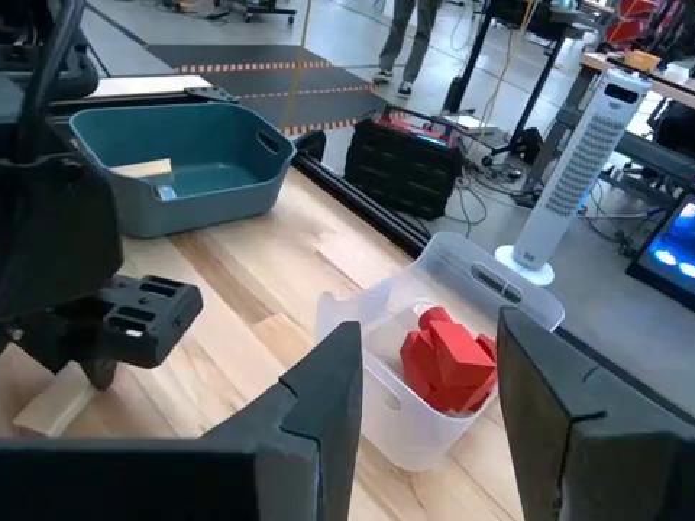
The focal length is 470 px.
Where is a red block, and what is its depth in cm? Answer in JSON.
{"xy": [465, 363], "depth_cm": 32.6}
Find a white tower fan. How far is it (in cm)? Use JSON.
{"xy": [623, 89], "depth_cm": 168.3}
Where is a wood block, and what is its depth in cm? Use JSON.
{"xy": [54, 410], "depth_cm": 31.0}
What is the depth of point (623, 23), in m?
2.657
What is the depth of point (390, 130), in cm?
216.1
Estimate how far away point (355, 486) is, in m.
0.323
